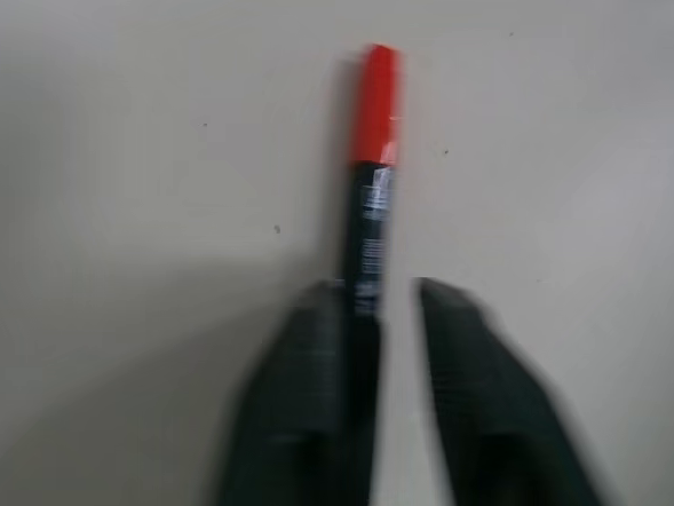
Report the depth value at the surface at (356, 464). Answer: 8.9 cm
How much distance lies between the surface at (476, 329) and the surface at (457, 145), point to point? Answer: 6.0 cm
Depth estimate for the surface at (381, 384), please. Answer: 9.9 cm
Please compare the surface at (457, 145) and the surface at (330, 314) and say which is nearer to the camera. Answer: The surface at (330, 314)
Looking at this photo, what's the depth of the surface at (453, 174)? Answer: 11.9 cm
